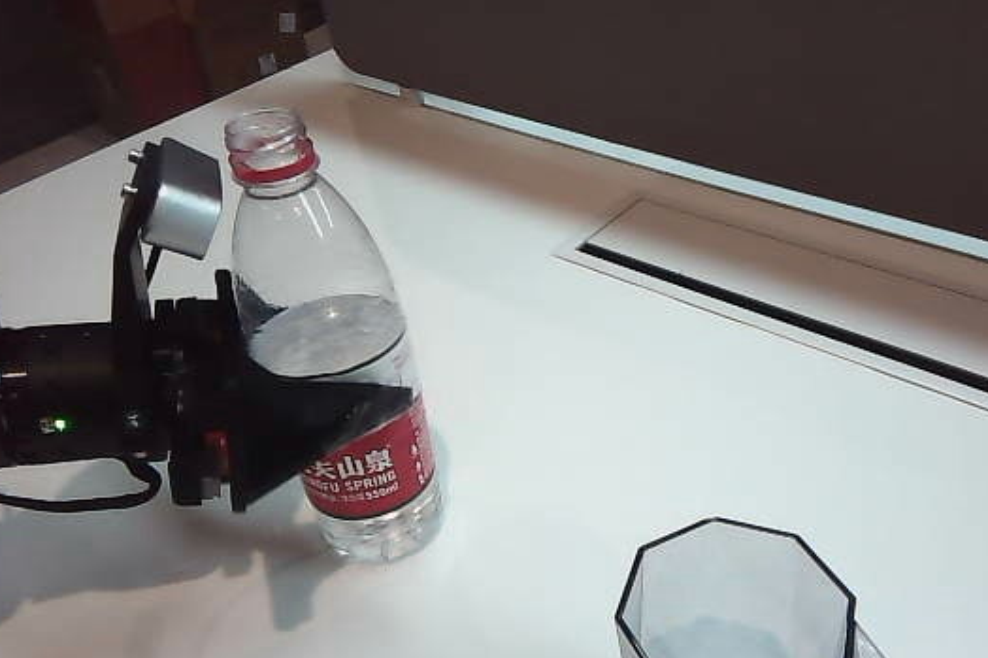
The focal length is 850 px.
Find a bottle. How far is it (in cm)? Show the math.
Position in the image: (321, 315)
Edge pixels: (254, 358), (400, 309)
Size in pixels = sqrt((400 - 254)**2 + (358 - 309)**2) = 154 px
Real size ~ 6.4 cm
Distance from the camera = focal length * real size / size in pixels = 850 * 6.4 / 154 = 35.3 cm
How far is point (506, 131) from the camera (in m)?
0.845
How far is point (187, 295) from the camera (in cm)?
65.6
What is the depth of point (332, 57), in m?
1.022
